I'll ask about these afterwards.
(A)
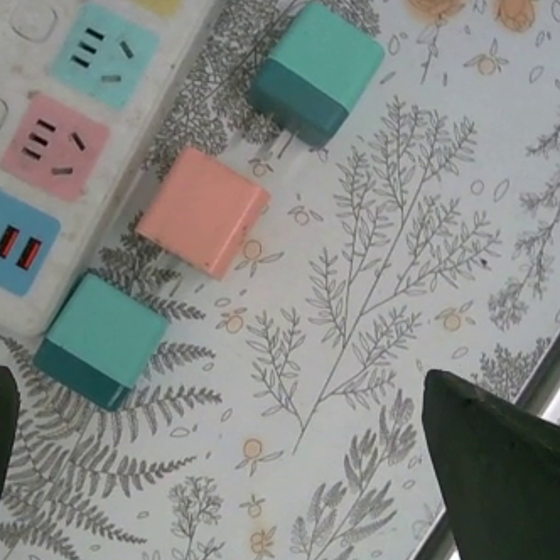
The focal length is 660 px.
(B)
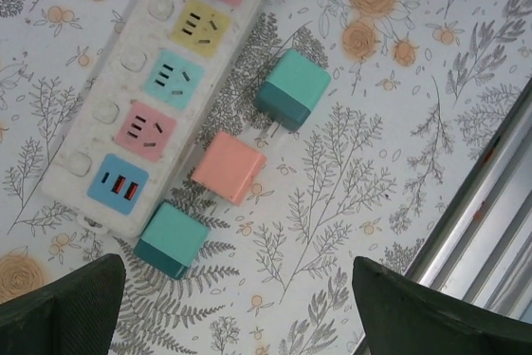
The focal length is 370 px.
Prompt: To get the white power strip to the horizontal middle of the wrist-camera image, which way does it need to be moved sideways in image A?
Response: right

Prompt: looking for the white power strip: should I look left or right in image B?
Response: left

